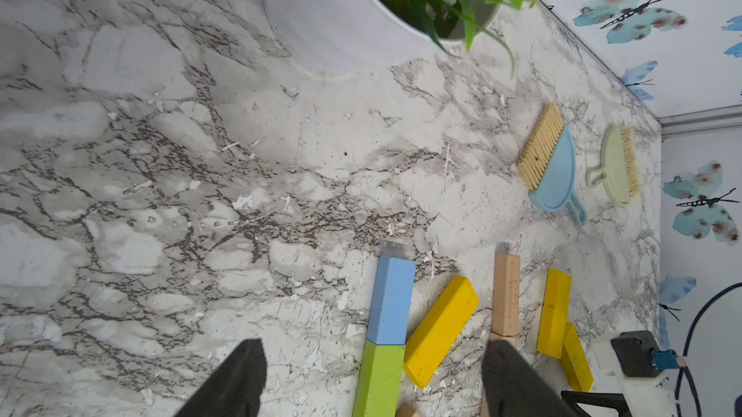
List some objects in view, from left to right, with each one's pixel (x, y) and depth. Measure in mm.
- blue block: [391, 298]; 258 mm
- yellow block: [429, 344]; 276 mm
- wooden block: [505, 322]; 336 mm
- blue toy brush: [547, 163]; 409 mm
- yellow block: [554, 314]; 388 mm
- light green toy brush: [618, 172]; 526 mm

